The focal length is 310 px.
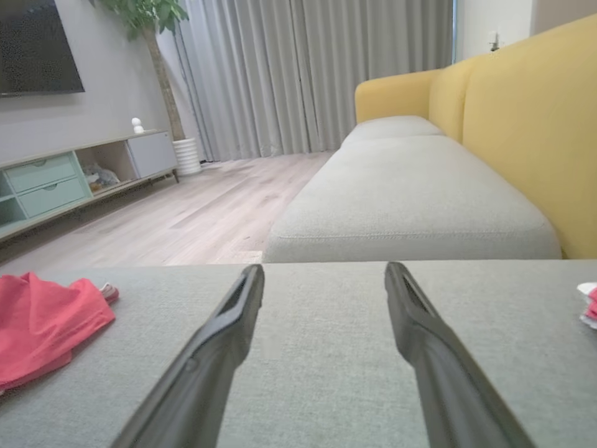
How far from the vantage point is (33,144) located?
2.21 meters

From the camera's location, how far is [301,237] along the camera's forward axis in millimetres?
606

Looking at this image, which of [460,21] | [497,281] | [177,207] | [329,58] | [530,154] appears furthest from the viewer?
[329,58]

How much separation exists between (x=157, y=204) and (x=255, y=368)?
95.56 inches

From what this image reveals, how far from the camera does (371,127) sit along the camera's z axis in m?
2.04

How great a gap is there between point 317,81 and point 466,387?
3722 millimetres

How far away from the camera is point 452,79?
1523mm

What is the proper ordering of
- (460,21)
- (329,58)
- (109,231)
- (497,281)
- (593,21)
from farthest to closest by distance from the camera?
(329,58)
(460,21)
(109,231)
(593,21)
(497,281)

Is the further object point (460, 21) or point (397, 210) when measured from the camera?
point (460, 21)

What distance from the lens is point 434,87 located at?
2.18 metres

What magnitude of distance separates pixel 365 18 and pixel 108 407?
12.087ft

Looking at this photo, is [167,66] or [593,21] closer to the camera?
[593,21]

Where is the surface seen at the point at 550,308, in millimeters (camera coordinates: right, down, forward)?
(222, 74, 246)

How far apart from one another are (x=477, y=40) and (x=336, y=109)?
5.139 ft

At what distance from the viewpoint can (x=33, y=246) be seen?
1.92m

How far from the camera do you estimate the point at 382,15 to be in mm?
3059

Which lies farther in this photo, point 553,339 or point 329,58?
point 329,58

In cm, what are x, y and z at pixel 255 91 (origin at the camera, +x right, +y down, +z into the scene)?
(-48.2, -149.5, 363.0)

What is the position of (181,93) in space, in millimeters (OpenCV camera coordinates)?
(-1341, -1500, 3756)

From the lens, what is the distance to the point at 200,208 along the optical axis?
214.5cm

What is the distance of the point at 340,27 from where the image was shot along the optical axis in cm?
318.8

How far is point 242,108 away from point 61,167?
6.992 ft

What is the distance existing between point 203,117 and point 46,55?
1756 millimetres
